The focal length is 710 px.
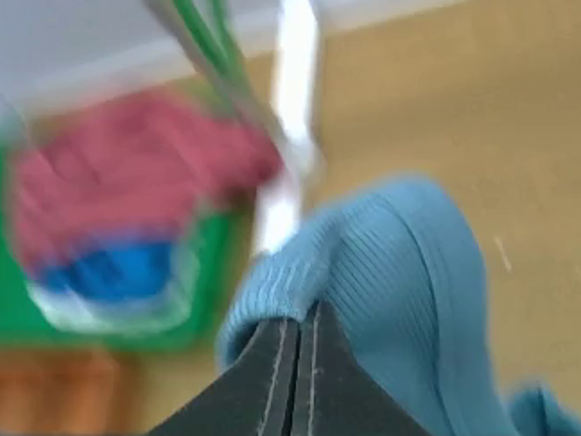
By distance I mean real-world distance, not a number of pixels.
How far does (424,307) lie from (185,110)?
0.538 meters

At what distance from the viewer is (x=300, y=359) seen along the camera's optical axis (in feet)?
0.363

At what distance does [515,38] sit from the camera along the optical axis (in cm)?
62.5

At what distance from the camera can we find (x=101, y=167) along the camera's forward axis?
2.237 feet

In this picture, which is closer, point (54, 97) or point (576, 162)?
point (576, 162)

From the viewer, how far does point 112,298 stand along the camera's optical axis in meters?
0.663

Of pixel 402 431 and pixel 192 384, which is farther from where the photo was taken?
pixel 192 384

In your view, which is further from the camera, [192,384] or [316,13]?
[316,13]

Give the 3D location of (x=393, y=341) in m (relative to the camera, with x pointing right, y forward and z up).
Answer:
(0.024, 0.160, -0.028)

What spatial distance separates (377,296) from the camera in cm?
15.7

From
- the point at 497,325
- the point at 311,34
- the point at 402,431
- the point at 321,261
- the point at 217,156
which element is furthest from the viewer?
the point at 311,34

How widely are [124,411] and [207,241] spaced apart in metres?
0.173

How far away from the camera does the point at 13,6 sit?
815 mm

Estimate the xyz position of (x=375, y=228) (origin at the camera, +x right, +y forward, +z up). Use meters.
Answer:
(0.020, 0.164, -0.003)

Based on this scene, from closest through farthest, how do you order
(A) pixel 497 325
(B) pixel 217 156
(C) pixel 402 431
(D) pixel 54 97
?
1. (C) pixel 402 431
2. (A) pixel 497 325
3. (B) pixel 217 156
4. (D) pixel 54 97

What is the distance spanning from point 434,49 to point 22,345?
48.6 centimetres

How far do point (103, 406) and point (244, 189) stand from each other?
0.743ft

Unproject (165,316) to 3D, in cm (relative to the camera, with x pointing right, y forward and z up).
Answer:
(-11.3, 65.2, -9.0)

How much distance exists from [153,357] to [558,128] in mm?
414

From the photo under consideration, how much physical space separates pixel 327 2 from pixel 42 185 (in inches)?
13.67

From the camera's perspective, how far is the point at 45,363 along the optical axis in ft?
2.174

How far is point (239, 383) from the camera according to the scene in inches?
3.95

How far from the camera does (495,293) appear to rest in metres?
0.533
